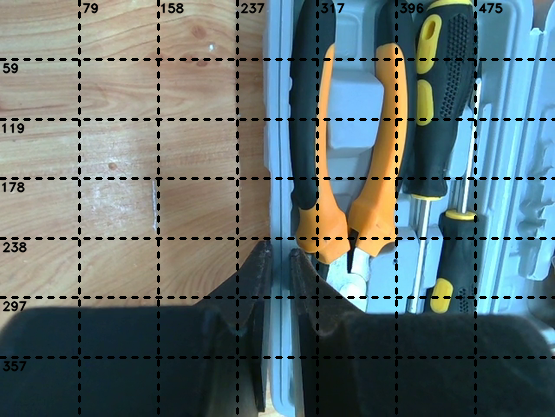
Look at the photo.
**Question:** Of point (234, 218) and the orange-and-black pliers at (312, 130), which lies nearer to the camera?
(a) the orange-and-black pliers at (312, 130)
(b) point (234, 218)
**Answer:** (a) the orange-and-black pliers at (312, 130)

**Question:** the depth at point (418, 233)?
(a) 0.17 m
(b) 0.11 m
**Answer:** (a) 0.17 m

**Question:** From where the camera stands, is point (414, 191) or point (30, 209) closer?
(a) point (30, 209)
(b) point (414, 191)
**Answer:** (a) point (30, 209)

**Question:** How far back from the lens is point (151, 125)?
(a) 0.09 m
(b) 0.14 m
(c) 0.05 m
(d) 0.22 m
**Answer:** (b) 0.14 m

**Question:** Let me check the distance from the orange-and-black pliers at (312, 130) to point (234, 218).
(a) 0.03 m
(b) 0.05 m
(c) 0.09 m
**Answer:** (b) 0.05 m

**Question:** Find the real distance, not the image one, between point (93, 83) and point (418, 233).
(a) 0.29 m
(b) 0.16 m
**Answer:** (b) 0.16 m

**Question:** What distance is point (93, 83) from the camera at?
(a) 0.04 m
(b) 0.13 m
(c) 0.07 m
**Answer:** (b) 0.13 m

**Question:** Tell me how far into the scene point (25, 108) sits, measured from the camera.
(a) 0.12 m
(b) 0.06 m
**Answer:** (a) 0.12 m

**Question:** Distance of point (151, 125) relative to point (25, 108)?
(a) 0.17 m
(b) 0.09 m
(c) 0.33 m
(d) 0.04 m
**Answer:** (d) 0.04 m

